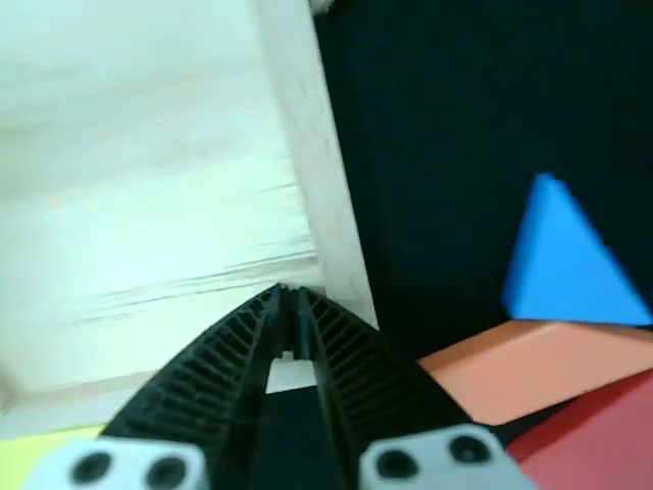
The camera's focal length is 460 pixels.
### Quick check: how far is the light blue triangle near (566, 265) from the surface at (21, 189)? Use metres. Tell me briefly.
roughly 0.134m

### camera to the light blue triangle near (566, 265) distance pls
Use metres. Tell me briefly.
0.115m or so.

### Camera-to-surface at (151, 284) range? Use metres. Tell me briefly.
Looks like 0.122m.

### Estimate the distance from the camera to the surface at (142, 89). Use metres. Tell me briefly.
About 0.104m.

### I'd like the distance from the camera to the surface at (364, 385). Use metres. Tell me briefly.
Depth: 0.093m.

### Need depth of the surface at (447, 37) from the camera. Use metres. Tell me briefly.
Maybe 0.096m.

